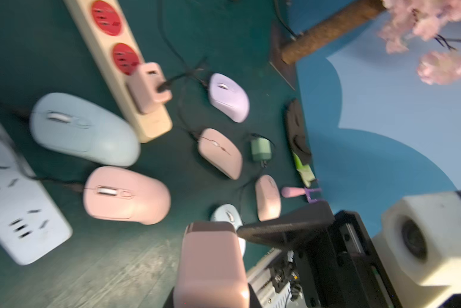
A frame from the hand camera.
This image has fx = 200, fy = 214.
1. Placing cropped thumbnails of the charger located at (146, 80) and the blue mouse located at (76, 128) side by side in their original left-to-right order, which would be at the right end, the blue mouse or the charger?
the charger
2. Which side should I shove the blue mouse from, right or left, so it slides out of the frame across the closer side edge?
right
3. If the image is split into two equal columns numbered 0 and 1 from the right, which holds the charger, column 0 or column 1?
column 1
